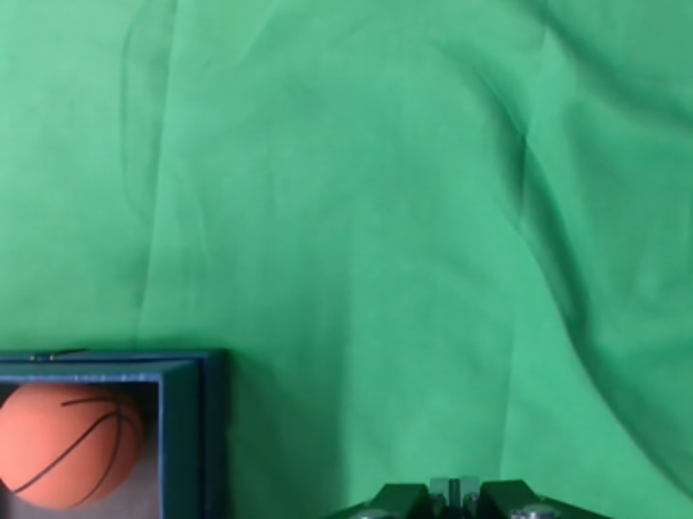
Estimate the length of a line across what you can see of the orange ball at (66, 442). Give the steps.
Physical size ≈ 4.9 cm
Edge pixels: (66, 386), (66, 508)
Size in pixels = 508 − 386 = 122 px
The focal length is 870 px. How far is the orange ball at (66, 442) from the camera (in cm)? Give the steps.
Depth = focal length × physical size / size in pixels = 870 × 4.9 / 122 = 34.9 cm
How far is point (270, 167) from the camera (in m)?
0.425
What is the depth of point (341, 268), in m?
0.425
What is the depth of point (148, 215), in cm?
42.5
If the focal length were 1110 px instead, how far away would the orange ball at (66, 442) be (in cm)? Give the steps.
Depth = focal length × physical size / size in pixels = 1110 × 4.9 / 122 = 44.6 cm
